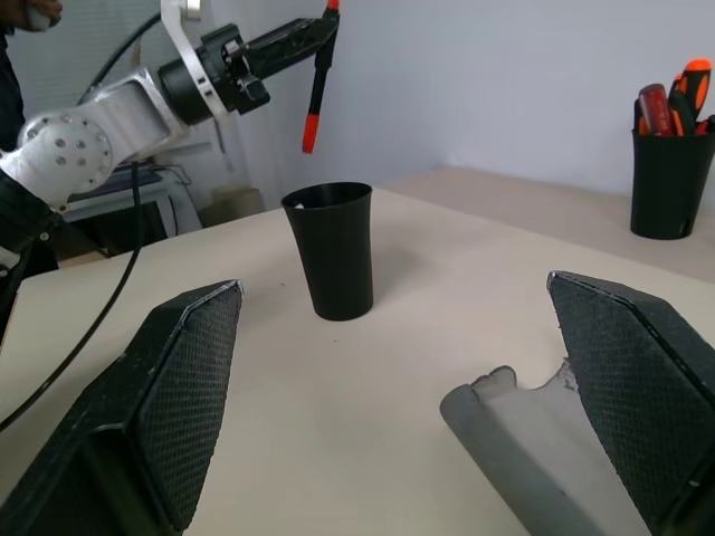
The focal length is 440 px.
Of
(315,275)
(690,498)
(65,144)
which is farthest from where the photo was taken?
(315,275)

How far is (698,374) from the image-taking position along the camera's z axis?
60 millimetres

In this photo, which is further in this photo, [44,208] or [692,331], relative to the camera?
[44,208]

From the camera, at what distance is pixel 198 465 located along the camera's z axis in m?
0.07

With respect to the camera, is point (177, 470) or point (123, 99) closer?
point (177, 470)

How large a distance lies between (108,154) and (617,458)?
0.35m

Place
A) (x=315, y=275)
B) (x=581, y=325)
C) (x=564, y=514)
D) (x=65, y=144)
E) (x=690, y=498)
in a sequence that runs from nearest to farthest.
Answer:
1. (x=690, y=498)
2. (x=581, y=325)
3. (x=564, y=514)
4. (x=65, y=144)
5. (x=315, y=275)

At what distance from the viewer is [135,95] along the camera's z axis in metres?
0.33

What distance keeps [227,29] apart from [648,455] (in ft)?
1.20

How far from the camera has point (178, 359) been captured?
6.8cm

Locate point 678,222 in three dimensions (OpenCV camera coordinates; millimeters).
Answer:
(361, -52, 483)

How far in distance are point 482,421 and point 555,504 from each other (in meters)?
0.05

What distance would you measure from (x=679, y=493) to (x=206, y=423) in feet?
0.24

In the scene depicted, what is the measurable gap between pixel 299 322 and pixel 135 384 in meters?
0.37

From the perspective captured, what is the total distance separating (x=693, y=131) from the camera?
452 mm

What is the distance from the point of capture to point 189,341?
0.07m

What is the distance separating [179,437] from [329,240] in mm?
312

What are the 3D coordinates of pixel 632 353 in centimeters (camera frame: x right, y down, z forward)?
(4.6, 1.4, 7.1)

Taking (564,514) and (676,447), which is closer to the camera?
(676,447)

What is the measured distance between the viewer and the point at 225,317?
0.297 ft

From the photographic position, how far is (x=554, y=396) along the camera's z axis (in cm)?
28.7

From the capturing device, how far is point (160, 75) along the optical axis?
334mm

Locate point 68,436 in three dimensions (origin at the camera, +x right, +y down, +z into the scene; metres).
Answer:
(-0.035, 0.021, 0.055)
